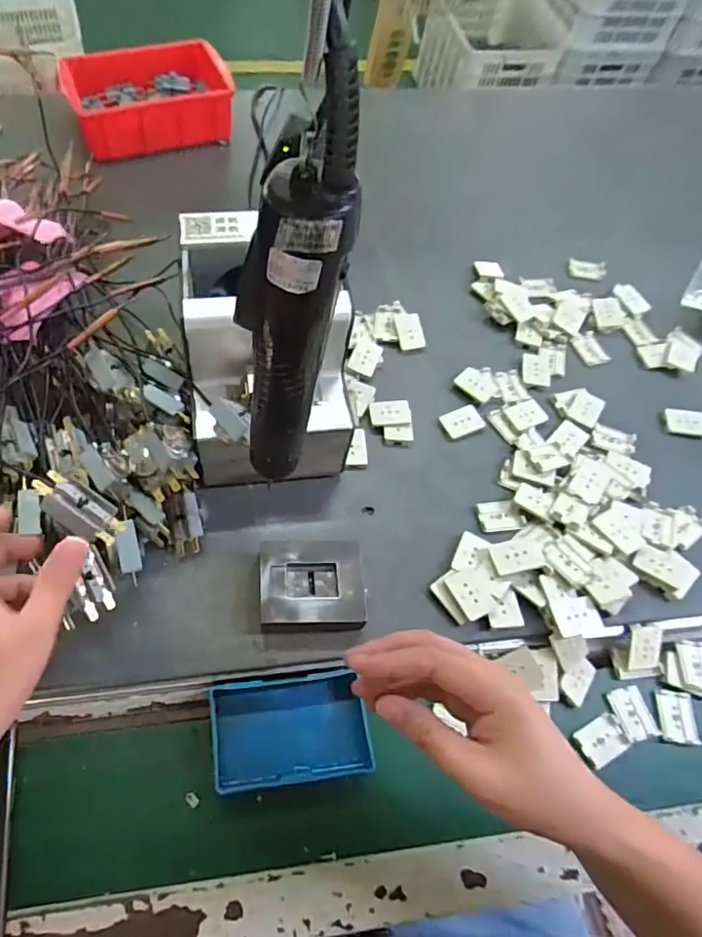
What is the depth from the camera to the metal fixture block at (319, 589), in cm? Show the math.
Edges: (258, 584), (364, 584)
Actual size across the line of sight ≈ 8.4 cm
Size in pixels = 364 - 258 = 106 px
Focal length ≈ 540 px
Distance = focal length * actual size / size in pixels = 540 * 8.4 / 106 = 42.8 cm
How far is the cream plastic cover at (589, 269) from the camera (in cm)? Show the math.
Edges: (567, 267), (607, 273)
Actual size across the line of sight ≈ 4.7 cm
Size in pixels = sqrt((607 - 567)^2 + (273 - 267)^2) = 40 px
Distance = focal length * actual size / size in pixels = 540 * 4.7 / 40 = 63.5 cm
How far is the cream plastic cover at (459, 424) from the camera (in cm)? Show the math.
Edges: (443, 431), (481, 415)
Actual size across the line of sight ≈ 4.0 cm
Size in pixels = sqrt((481 - 443)^2 + (431 - 415)^2) = 41 px
Distance = focal length * actual size / size in pixels = 540 * 4.0 / 41 = 52.7 cm
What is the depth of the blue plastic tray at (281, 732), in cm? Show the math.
Edges: (211, 742), (367, 720)
Actual size across the line of sight ≈ 11.8 cm
Size in pixels = sqrt((367 - 211)^2 + (742 - 720)^2) = 158 px
Distance = focal length * actual size / size in pixels = 540 * 11.8 / 158 = 40.3 cm
